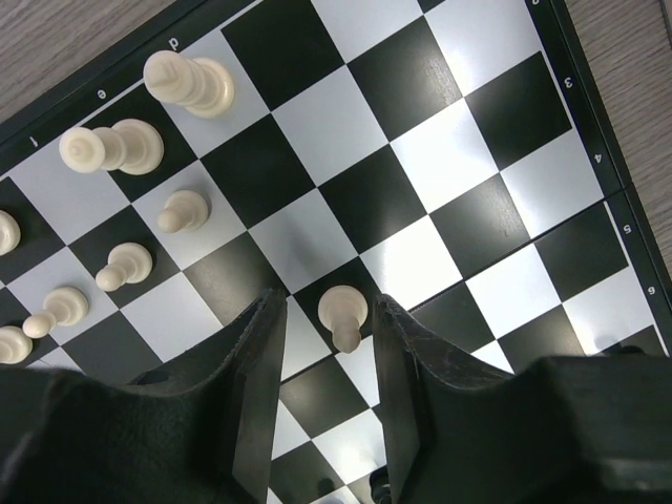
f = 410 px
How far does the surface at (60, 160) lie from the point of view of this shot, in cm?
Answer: 14.9 cm
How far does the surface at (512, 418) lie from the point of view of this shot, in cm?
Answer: 4.4 cm
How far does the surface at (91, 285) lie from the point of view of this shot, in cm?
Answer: 16.3 cm
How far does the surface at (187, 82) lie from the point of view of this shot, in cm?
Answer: 10.9 cm
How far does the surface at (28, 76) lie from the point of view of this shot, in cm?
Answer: 15.6 cm
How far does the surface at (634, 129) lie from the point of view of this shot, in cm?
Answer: 17.1 cm
